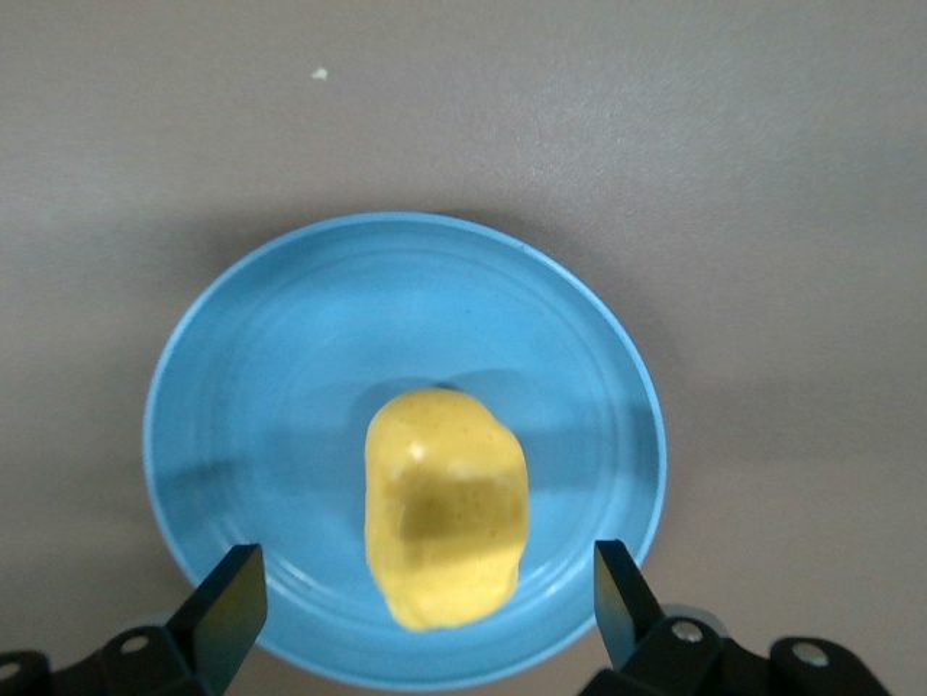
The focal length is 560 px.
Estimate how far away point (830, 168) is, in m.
0.203
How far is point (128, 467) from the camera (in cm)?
24.2
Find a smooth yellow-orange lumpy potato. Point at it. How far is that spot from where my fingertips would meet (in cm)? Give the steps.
Where the fingertips would meet: at (430, 554), depth ≈ 16.4 cm
Smooth yellow-orange lumpy potato: at (445, 528), depth ≈ 19.0 cm
Ahead = object depth - fingertip depth = 19.0 - 16.4 = 2.6 cm
Right of the fingertips ≈ 0.3 cm
Down from the fingertips ≈ 0.1 cm
Straight-line distance = √(ahead² + right² + down²) = √(2.6² + 0.3² + 0.1²) = 2.6 cm
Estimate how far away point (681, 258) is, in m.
0.213
